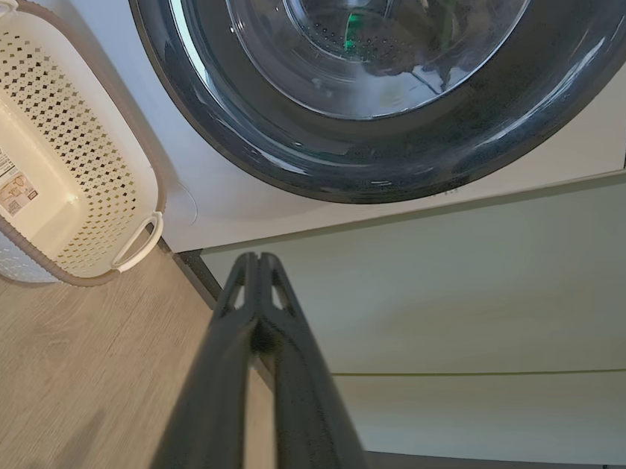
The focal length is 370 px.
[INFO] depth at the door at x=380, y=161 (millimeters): 438
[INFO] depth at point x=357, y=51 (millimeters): 412
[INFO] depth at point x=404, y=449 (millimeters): 1056
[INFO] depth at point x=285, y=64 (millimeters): 434
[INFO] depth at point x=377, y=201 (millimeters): 458
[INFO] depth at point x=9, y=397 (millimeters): 394
